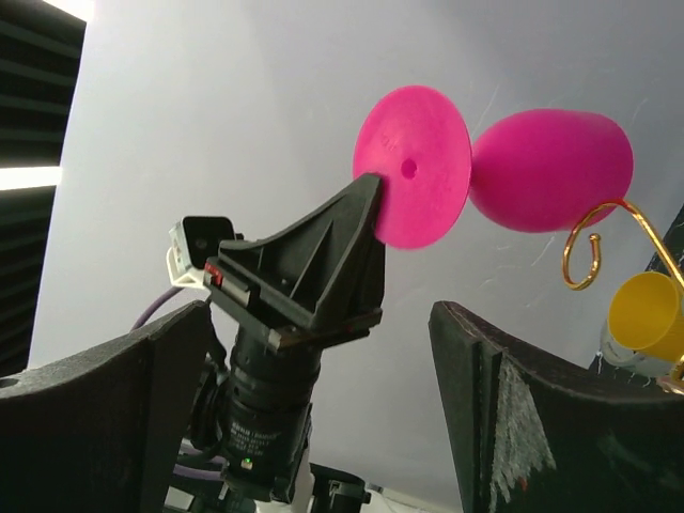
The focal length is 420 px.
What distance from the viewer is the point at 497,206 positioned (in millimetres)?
247

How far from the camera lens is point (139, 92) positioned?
2.148 ft

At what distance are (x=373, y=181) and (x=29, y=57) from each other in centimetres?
251.6

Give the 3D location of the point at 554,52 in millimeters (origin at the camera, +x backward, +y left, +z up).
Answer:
(-601, -305, 300)

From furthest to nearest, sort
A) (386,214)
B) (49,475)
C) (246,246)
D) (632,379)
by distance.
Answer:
(632,379), (246,246), (386,214), (49,475)

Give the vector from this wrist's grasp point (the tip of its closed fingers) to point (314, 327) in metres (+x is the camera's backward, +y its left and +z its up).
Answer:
(-0.067, 0.006, -0.018)

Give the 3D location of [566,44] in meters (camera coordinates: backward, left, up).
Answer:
(-0.597, -0.322, 0.310)

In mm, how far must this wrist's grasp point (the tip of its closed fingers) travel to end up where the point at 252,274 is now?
110

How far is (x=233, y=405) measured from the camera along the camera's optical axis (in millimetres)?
261

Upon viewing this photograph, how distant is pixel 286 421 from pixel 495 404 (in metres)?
0.198

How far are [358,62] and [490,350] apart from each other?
61.3 cm

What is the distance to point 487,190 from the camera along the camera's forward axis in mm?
244

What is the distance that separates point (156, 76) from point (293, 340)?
0.600 m

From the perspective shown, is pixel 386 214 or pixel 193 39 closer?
pixel 386 214

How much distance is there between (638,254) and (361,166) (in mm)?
648

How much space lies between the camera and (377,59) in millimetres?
619

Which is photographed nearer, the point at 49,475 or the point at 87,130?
the point at 49,475

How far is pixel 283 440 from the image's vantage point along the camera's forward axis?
268 millimetres

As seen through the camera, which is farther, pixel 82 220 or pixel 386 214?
pixel 82 220

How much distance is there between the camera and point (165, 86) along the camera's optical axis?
650 millimetres

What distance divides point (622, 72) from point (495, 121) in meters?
0.189

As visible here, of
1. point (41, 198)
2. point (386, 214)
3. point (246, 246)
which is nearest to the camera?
point (386, 214)

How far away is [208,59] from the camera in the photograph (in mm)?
635

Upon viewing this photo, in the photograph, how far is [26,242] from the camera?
2.412 m

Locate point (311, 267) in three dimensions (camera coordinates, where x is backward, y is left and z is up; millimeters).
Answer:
(-229, 17, -4)

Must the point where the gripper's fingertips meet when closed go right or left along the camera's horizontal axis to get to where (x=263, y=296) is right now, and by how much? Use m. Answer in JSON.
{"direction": "left", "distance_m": 0.037}

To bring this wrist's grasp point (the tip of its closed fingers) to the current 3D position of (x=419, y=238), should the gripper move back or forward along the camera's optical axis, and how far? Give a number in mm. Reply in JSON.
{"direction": "forward", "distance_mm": 45}
